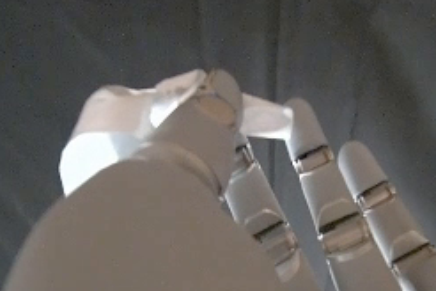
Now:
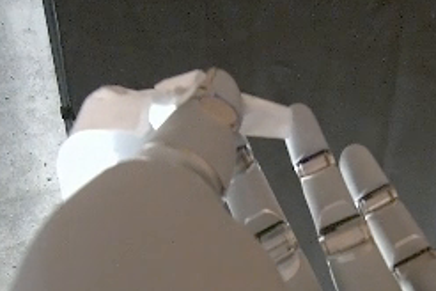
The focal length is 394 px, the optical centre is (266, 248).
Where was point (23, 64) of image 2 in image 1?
out of view
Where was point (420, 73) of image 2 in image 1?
out of view
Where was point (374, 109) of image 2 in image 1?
[185, 30]
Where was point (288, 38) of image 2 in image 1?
out of view
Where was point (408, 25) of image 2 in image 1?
out of view
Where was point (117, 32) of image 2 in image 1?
out of view
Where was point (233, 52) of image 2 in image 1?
out of view
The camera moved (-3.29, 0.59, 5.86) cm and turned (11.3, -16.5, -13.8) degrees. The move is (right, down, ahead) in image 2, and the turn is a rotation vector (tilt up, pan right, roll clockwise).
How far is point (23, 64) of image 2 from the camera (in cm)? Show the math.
In image 1: out of view, so can't triangulate
Depth ≈ 78.4 cm
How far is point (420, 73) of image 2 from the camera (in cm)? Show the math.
In image 1: out of view, so can't triangulate
Depth ≈ 43.6 cm
